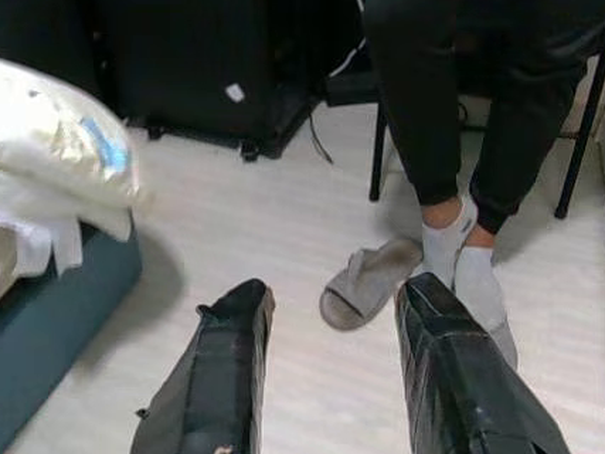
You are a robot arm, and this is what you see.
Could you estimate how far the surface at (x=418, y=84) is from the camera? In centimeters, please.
Roughly 84.1cm.
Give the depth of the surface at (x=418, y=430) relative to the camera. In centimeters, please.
Roughly 8.4cm.
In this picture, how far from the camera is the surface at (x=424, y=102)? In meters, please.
Roughly 0.859m.
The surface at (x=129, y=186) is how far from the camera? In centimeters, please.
Roughly 80.4cm.
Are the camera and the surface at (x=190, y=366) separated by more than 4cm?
Yes.
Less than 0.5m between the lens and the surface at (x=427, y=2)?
No.
